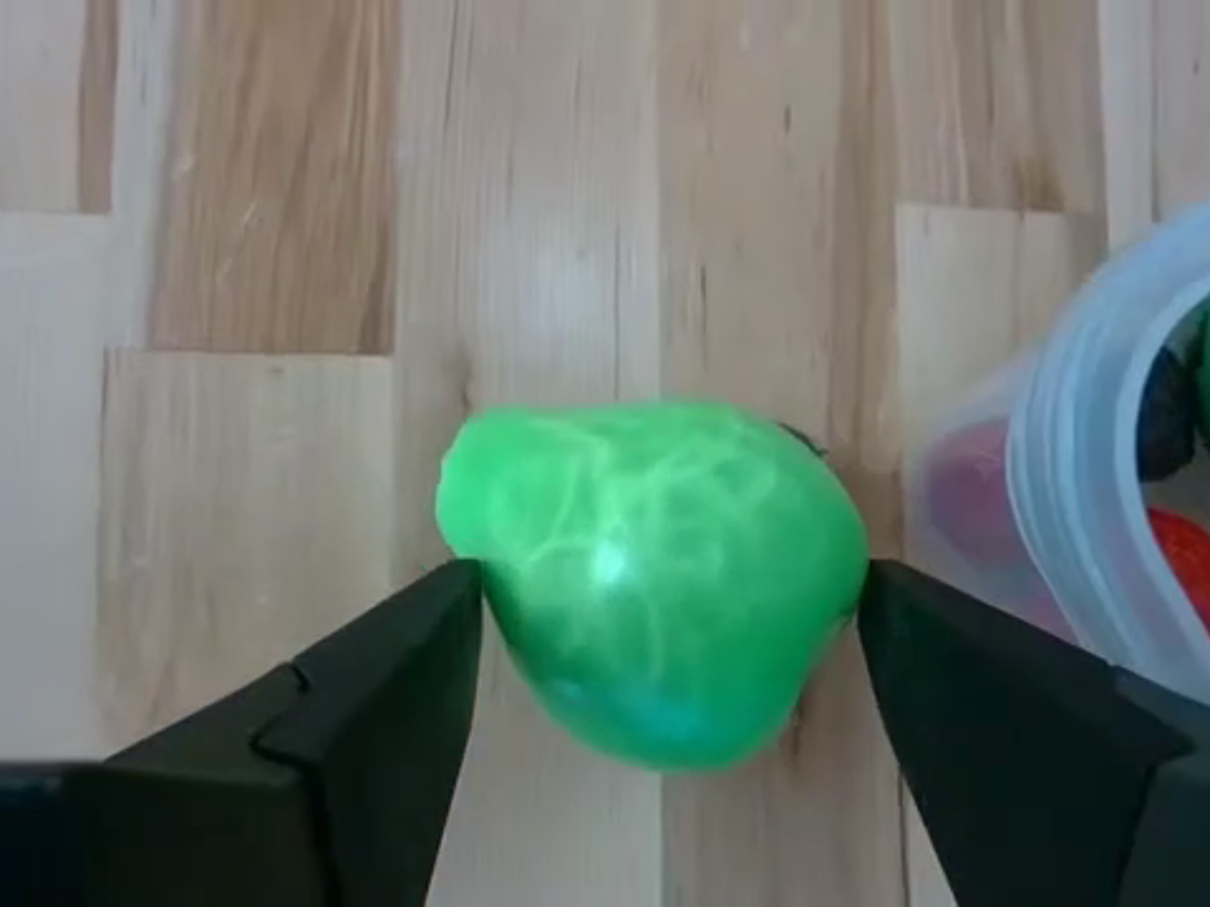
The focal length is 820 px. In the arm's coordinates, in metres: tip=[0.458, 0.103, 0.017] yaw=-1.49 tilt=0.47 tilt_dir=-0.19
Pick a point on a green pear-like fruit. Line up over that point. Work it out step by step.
Green pear-like fruit: at (654, 517)
Going straight down, the gripper lands at: (689, 604)
Offset right in the picture ≈ -0.007 m
Offset up in the picture ≈ 0.012 m
Picture right, in the arm's axes = (cos(yaw), sin(yaw)) = (cos(-1.49), sin(-1.49)) = (0.081, -0.997)
Picture up, in the arm's axes = (-sin(yaw), cos(yaw)) = (0.997, 0.081)
Move = offset right * picture right + offset up * picture up = -0.007 * (0.081, -0.997) + 0.012 * (0.997, 0.081) = (0.011, 0.008) m
Goal = tip + move = (0.458, 0.103) + (0.011, 0.008) = (0.469, 0.111) m
Distance to move = sqrt(0.011^2 + 0.008^2) = 0.014 m
Lined up to begin with (within 0.02 m)? 0.014 < 0.02, so yes
